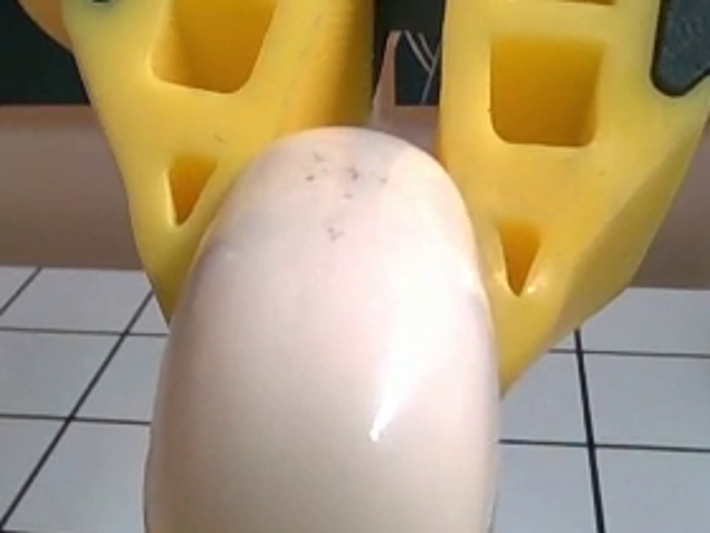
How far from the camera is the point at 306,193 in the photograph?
0.236 ft

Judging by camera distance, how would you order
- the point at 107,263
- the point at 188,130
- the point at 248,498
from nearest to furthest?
1. the point at 248,498
2. the point at 188,130
3. the point at 107,263

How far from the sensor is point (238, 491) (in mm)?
61

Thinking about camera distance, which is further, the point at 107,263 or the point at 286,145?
the point at 107,263

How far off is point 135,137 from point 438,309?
0.132 ft

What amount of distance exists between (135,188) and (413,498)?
45mm

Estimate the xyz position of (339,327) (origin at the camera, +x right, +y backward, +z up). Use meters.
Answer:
(-0.001, -0.063, -0.004)

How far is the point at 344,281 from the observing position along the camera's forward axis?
0.07m

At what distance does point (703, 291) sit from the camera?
0.70m

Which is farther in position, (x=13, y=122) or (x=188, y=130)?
(x=13, y=122)

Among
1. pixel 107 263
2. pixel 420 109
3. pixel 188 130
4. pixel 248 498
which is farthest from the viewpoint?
pixel 107 263

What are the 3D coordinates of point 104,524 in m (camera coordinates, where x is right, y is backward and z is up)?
(-0.126, -0.499, -0.130)

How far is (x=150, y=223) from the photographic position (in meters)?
0.09

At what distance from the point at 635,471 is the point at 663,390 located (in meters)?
0.08

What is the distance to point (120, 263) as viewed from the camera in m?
0.83

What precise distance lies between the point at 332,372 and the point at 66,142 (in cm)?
77.4

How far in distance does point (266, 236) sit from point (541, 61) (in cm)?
4.0

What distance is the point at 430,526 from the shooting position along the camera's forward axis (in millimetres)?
62

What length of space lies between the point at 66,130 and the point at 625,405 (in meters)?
0.48

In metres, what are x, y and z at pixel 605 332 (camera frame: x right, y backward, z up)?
(0.164, -0.656, -0.044)

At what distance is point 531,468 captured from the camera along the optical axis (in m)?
0.53

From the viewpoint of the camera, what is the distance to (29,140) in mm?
797
